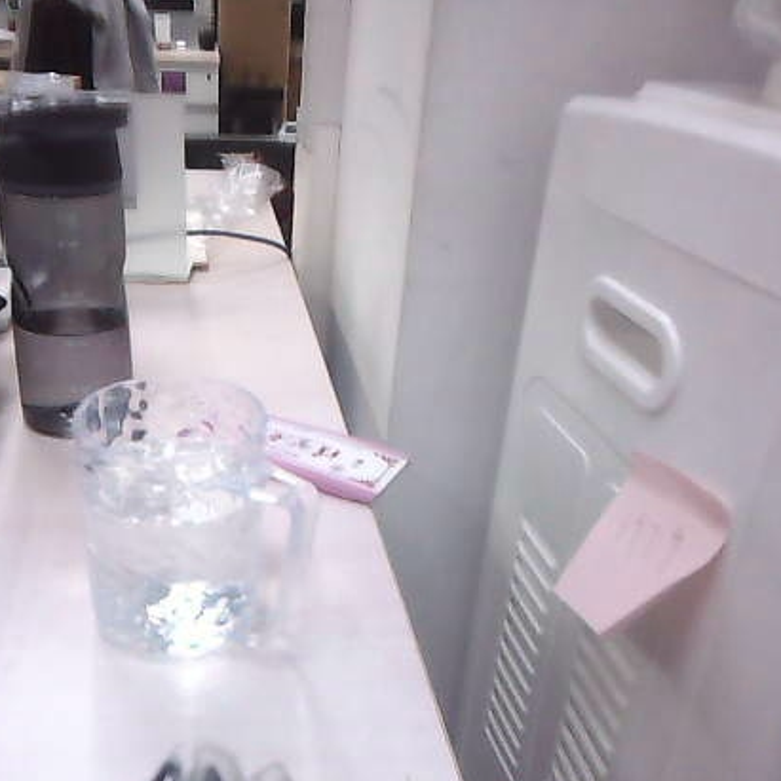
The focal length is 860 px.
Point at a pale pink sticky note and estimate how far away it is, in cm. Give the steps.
Pixel: (662, 531)
Opposite edges: (598, 631), (691, 480)
Size in the image = sqrt((691 - 598)^2 + (631 - 480)^2) = 177 px
Real size ≈ 7.0 cm
Depth = focal length * real size / size in the image = 860 * 7.0 / 177 = 34.0 cm
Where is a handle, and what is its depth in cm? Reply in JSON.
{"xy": [633, 342], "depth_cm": 38.6}
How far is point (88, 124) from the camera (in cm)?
45.0
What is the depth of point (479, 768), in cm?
60.4
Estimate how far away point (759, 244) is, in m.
0.298
